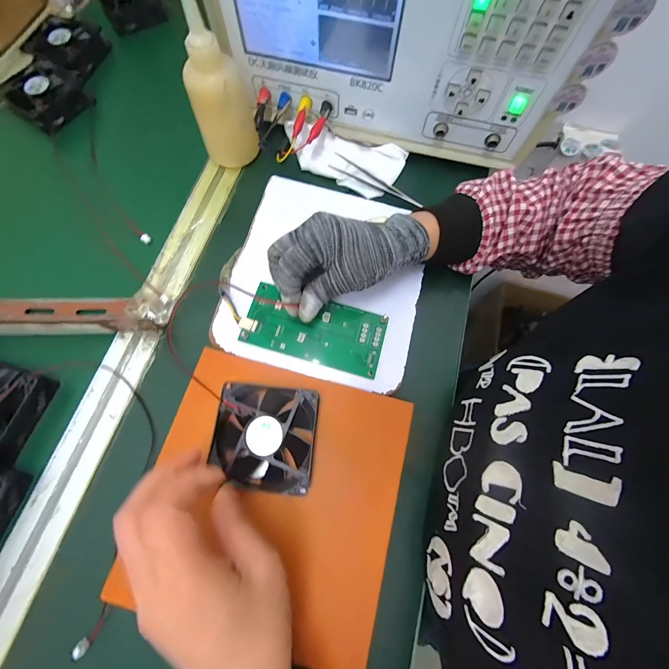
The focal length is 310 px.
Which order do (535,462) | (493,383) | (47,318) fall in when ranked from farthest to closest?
(47,318) → (493,383) → (535,462)

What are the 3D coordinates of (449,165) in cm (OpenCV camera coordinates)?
(14.0, -20.6, 37.5)

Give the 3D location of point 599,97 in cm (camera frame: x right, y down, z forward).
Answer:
(37.7, -33.7, 43.8)

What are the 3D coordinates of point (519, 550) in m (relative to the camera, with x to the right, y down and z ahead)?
(0.107, 0.124, 0.177)

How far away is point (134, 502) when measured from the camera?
0.165 meters

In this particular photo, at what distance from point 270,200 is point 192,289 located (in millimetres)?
130

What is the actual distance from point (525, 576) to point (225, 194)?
0.432m

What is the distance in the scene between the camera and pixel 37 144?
1.392 ft

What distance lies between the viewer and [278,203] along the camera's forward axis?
13.42 inches

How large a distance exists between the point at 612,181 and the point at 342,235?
0.234m

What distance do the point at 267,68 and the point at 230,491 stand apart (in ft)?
1.373

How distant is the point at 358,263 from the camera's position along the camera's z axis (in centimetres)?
25.7

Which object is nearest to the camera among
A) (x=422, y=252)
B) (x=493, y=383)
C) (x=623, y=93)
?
(x=493, y=383)

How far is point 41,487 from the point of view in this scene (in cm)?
26.8

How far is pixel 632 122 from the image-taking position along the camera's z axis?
458 mm

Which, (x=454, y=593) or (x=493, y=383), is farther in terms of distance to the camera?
(x=493, y=383)

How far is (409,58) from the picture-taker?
1.041 ft

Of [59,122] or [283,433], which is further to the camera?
[59,122]

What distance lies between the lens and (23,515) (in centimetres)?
26.2

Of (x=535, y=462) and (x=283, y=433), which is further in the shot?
(x=283, y=433)

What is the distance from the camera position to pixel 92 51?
0.428 metres

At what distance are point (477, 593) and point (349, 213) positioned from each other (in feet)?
1.107

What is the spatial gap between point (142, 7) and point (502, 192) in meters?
0.588
